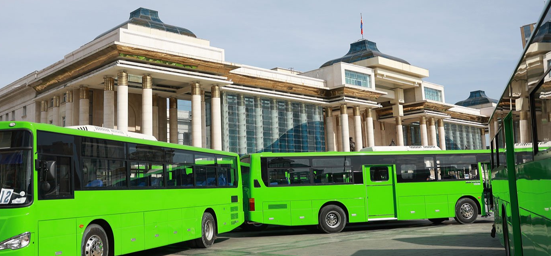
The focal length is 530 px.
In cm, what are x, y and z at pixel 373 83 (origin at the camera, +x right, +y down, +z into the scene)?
(978, -447, 5380)

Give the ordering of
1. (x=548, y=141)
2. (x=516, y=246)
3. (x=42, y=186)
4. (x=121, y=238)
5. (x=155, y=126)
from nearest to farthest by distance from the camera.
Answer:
(x=548, y=141)
(x=516, y=246)
(x=42, y=186)
(x=121, y=238)
(x=155, y=126)

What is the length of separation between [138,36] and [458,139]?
50.1 metres

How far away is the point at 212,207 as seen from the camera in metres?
13.9

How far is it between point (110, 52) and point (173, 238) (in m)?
23.6

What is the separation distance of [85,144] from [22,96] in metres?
41.8

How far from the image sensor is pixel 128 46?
3258 cm

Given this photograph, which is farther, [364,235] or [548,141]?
[364,235]

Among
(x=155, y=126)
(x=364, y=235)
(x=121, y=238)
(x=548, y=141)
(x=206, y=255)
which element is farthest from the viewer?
(x=155, y=126)

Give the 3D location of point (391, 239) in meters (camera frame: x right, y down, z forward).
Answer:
(3.04, 2.93, 14.01)

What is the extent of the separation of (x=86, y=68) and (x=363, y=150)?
79.6 ft

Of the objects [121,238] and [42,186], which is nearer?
[42,186]

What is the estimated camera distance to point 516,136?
219 inches

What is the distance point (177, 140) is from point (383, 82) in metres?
25.6

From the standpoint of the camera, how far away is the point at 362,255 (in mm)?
10928

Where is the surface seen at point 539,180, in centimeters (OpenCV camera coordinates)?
(211, 42, 435)

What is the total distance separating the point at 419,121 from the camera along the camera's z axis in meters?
63.3

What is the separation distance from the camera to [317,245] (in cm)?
1325

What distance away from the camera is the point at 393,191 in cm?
1736

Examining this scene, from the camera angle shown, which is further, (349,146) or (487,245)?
(349,146)

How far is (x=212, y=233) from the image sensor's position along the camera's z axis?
13.9m

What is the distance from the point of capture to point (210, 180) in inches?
544

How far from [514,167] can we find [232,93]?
117ft
